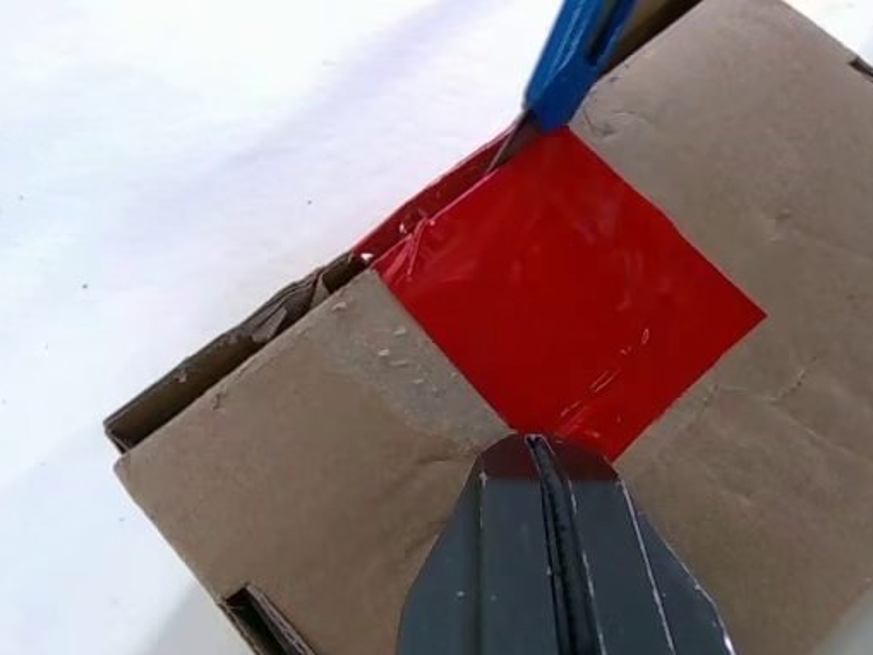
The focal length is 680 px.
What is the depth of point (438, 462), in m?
0.102
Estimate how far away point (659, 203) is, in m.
0.118
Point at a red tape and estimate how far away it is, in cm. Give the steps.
Location: (565, 292)
Endpoints: (469, 193), (670, 404)
Apparent size = sqrt((670 - 469)^2 + (404 - 193)^2) = 291 px
Actual size: about 5.0 cm
Distance = focal length * actual size / apparent size = 680 * 5.0 / 291 = 11.7 cm
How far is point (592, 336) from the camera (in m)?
0.111
